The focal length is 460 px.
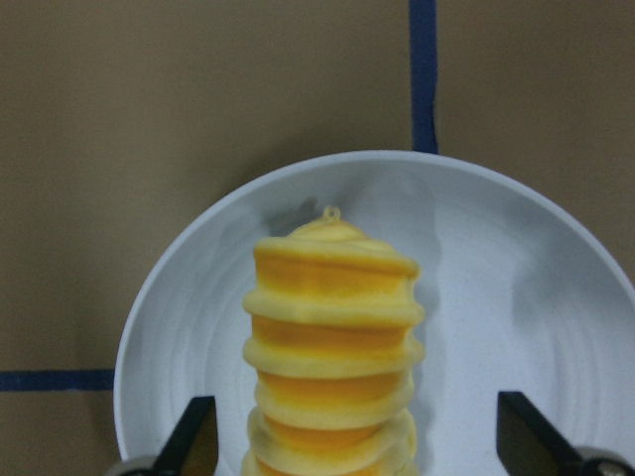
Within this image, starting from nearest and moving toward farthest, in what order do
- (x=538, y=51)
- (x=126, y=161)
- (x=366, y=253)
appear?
1. (x=366, y=253)
2. (x=538, y=51)
3. (x=126, y=161)

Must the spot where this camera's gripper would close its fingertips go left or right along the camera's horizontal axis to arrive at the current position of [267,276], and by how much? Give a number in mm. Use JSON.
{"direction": "left", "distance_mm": 29}

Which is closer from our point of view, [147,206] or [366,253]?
[366,253]

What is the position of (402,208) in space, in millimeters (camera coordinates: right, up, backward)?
(32, 11, -176)

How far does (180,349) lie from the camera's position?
190mm

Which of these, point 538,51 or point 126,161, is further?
point 126,161

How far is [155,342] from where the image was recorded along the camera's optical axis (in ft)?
0.60

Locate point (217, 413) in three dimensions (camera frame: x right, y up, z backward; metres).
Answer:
(-0.044, -0.076, -0.200)

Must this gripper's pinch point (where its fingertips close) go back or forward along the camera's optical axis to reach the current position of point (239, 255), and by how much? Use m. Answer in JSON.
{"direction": "forward", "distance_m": 0.020}

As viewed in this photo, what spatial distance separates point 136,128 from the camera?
19.0 cm

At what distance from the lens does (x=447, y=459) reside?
0.639ft

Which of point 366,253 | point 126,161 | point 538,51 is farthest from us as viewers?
point 126,161

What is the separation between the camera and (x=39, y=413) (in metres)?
0.21

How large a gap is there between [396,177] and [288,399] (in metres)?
0.08

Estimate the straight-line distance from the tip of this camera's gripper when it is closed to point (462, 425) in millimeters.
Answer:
61

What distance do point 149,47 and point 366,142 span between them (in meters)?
0.10

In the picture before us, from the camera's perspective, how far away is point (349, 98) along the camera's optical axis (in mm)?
180

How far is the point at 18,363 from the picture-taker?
0.21 m

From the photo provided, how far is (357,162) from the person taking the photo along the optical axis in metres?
0.16

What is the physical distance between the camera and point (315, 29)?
0.18m

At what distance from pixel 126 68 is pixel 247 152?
0.195 feet

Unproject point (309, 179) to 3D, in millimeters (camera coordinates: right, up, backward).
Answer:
(-4, 21, -164)

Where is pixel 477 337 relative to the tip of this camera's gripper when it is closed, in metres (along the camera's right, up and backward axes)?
(0.052, 0.017, -0.026)

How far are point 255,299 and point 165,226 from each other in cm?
6.6

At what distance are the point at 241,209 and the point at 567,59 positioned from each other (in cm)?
13.2

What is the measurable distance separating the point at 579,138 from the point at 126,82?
17.9 cm
